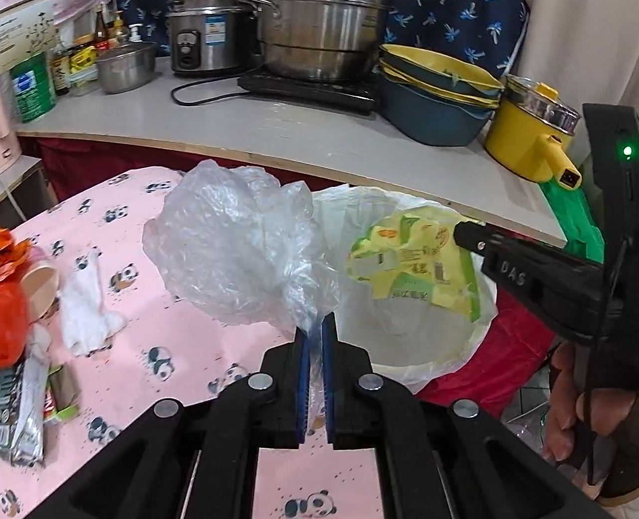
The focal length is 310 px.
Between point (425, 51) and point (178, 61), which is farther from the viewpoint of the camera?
point (178, 61)

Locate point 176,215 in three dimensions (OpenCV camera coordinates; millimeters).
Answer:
(-57, -17, 113)

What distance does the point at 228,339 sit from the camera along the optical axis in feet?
0.808

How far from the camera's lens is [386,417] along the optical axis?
2.62 inches

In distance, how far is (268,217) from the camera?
11.7 cm

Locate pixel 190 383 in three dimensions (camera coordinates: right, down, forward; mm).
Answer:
(-103, 101, 217)

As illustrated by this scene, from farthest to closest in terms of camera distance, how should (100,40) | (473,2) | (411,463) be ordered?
1. (100,40)
2. (473,2)
3. (411,463)

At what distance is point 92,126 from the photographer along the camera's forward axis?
0.457m

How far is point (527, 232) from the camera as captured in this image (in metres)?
0.366

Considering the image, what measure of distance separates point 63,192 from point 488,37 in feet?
4.072

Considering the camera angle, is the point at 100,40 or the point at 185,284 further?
the point at 100,40

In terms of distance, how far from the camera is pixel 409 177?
40.0cm

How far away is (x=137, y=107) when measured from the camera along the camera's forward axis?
51.1cm

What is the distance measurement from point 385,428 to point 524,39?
2.809 feet

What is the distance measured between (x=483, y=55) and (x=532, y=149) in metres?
0.348

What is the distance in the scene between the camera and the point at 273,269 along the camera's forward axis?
0.374ft

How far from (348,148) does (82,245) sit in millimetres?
393

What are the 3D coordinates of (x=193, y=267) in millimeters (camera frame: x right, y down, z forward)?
(-49, 4, 114)

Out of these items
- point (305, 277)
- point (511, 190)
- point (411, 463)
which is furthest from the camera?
point (511, 190)

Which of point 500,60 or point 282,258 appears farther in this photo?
point 500,60

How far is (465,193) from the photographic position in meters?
0.393

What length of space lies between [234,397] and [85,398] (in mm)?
230

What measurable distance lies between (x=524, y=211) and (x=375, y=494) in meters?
0.425
